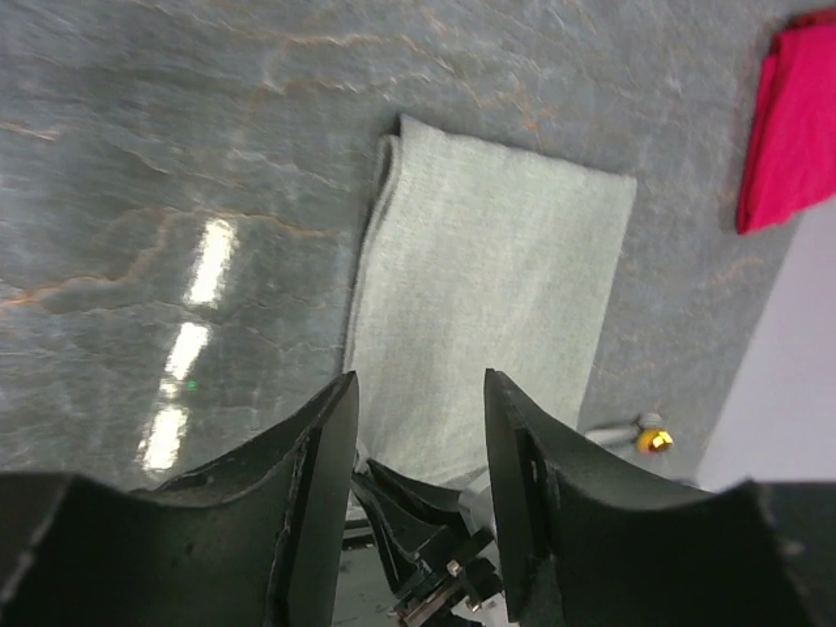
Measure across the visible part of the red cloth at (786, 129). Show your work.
Physical size ~ 21.5 cm
Edges: (786, 30), (786, 220)
Size in the image = 220 - 30 = 190 px
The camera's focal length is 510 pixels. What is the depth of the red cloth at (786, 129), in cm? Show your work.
Distance = focal length * physical size / size in the image = 510 * 21.5 / 190 = 57.7 cm
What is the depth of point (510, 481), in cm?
10.6
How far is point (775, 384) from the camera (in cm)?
76.7
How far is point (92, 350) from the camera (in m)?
0.223
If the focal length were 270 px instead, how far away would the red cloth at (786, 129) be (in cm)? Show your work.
Distance = focal length * physical size / size in the image = 270 * 21.5 / 190 = 30.6 cm
